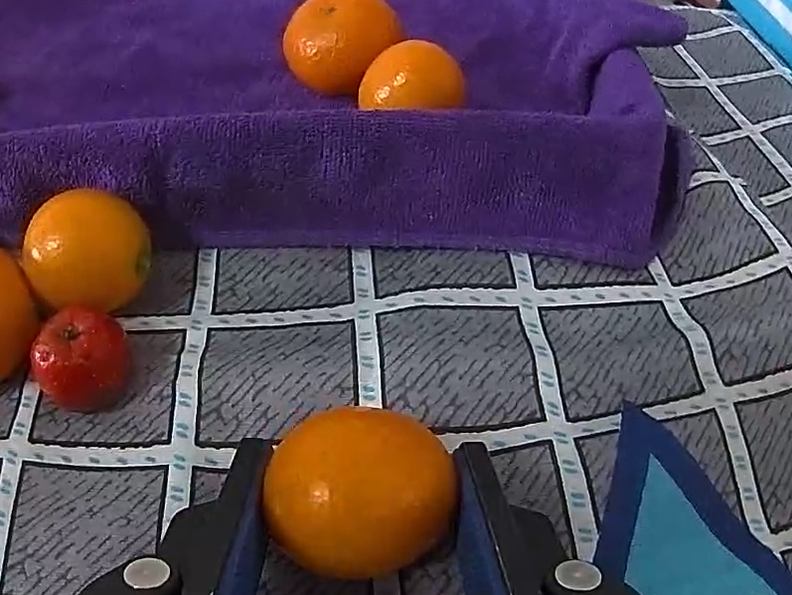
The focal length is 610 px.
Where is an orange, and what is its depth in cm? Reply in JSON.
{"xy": [360, 493], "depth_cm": 9.5}
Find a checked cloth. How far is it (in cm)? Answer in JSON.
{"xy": [648, 323], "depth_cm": 14.8}
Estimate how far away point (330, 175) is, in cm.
15.2
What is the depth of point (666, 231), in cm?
16.5
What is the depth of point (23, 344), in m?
0.134
